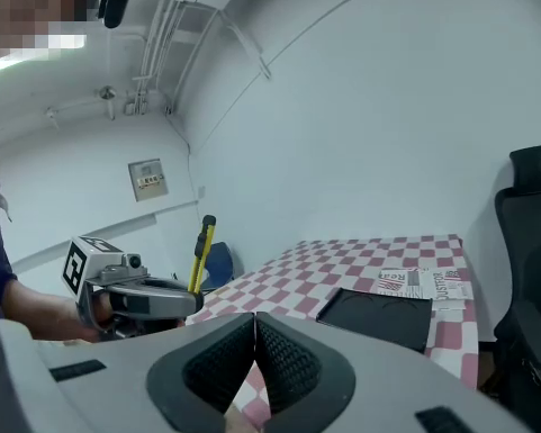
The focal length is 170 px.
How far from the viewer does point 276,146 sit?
49.49 inches

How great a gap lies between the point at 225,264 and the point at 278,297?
1.481 metres

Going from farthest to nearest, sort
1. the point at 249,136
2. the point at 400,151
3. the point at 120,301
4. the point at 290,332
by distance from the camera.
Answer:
the point at 249,136 > the point at 400,151 > the point at 120,301 > the point at 290,332

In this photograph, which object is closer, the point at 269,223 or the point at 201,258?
the point at 201,258

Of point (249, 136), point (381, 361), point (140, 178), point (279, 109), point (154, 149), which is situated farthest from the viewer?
point (154, 149)

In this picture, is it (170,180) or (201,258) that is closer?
(201,258)

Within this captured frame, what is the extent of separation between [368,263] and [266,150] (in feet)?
3.585

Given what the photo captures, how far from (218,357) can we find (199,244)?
0.387ft

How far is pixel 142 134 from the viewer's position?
6.493ft

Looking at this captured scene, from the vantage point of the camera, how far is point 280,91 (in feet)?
3.565

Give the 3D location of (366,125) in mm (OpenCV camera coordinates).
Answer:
(514, -489, 801)

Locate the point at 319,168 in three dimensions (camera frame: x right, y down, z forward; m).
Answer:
(0.318, -0.311, 1.063)

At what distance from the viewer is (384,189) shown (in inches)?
32.57

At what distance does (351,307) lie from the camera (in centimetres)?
37.3

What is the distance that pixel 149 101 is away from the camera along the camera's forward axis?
1880 millimetres

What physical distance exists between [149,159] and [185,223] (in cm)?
107.7

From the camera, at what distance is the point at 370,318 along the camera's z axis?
12.46 inches

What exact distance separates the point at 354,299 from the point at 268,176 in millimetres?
1164

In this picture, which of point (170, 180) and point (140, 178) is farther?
point (170, 180)

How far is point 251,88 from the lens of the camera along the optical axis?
124.8 cm

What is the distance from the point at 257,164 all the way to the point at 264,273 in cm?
94.7

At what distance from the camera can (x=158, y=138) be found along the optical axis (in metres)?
2.129

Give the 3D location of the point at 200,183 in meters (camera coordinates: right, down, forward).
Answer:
(-1.009, -0.487, 2.337)
